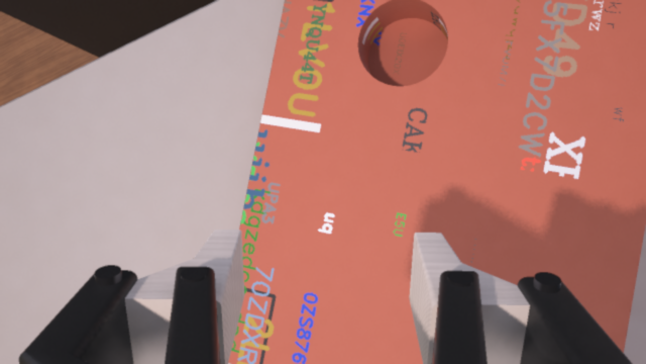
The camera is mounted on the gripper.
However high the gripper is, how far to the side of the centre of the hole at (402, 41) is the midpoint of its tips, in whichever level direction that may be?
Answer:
about 9.6 centimetres
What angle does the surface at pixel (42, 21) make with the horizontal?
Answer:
about 90°
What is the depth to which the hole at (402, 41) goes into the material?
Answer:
about 2.7 centimetres
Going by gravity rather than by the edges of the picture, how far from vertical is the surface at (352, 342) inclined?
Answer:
about 90°
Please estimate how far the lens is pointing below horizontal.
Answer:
about 75°
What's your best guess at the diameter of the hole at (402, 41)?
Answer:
about 4.2 centimetres
